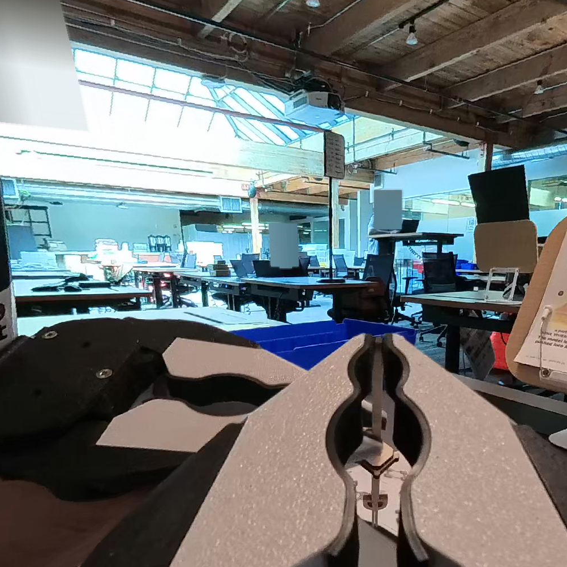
Compare the depth of the surface at column 373, row 284 and the surface at column 290, row 513; which is closer to the camera?
Answer:
the surface at column 290, row 513
Compare the depth of the surface at column 351, row 540 and the surface at column 190, row 51; which is closer to the camera?
Answer:
the surface at column 351, row 540
Compare the depth of the surface at column 219, row 532 and the surface at column 77, row 417; which is closer to the camera?
Answer:
the surface at column 219, row 532
What is the depth value of the surface at column 522, row 177, in inches?
Answer:
74.3 inches
